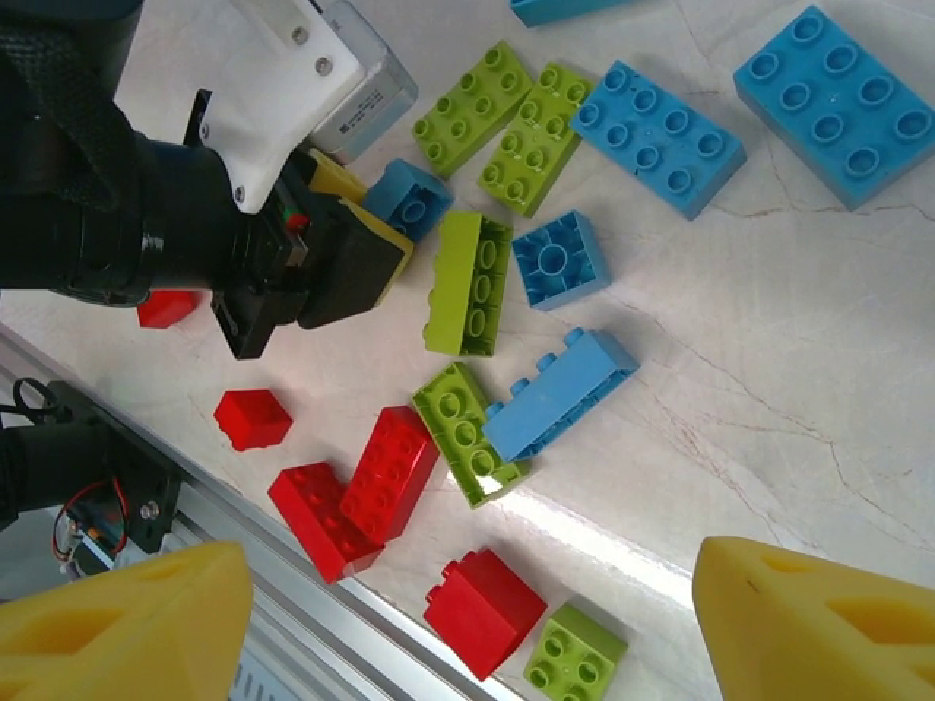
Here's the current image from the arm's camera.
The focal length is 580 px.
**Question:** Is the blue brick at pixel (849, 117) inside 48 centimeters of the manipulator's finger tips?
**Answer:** yes

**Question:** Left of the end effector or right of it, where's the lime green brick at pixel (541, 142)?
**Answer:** The answer is right.

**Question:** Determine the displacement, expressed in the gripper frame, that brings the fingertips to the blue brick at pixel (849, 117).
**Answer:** It's 12.8 centimeters to the right, 5.9 centimeters up and 13.8 centimeters forward.

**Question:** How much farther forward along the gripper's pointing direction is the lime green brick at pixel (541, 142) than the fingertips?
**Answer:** 20.7 centimeters.

